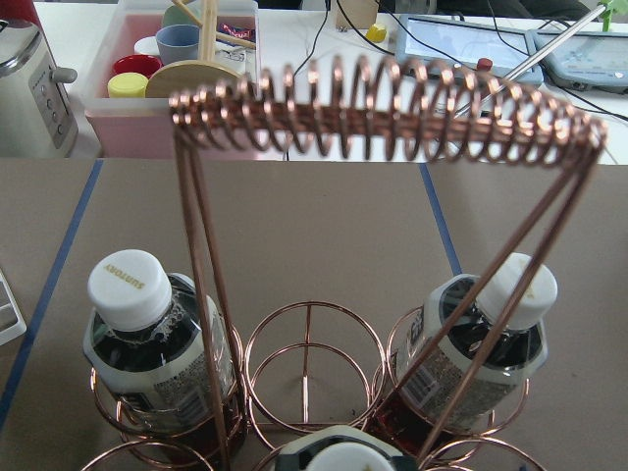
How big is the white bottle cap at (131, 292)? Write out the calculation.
Actual size ≈ 3.4 cm
Endpoints: (112, 254), (148, 326)
Size in pixels = sqrt((148 - 112)^2 + (326 - 254)^2) = 80 px
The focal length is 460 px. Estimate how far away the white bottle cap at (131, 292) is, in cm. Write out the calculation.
Depth = focal length * actual size / size in pixels = 460 * 3.4 / 80 = 19.6 cm
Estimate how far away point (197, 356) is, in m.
0.222
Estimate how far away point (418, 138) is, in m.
0.098
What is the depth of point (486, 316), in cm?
21.1
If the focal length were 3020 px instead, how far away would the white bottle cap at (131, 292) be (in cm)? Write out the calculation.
Depth = focal length * actual size / size in pixels = 3020 * 3.4 / 80 = 128.3 cm
